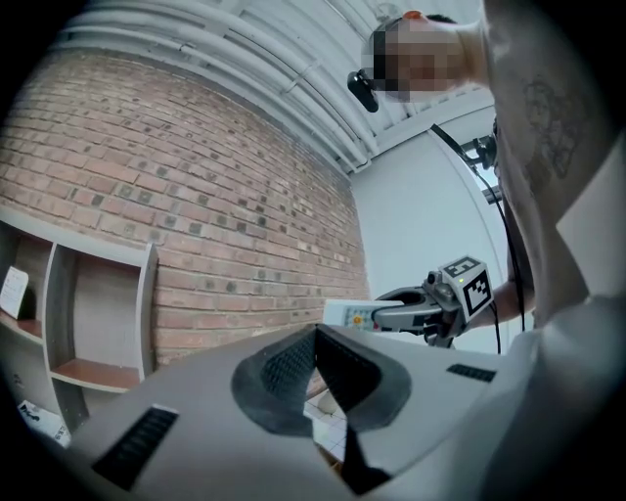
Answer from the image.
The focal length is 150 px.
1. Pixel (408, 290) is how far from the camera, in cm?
24.3 cm
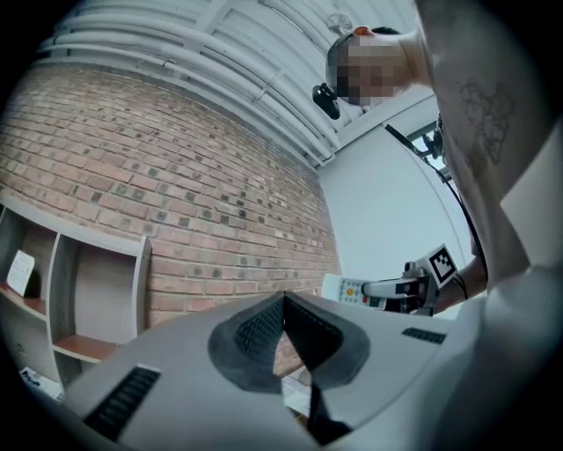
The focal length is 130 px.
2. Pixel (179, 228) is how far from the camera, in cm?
43.0 cm
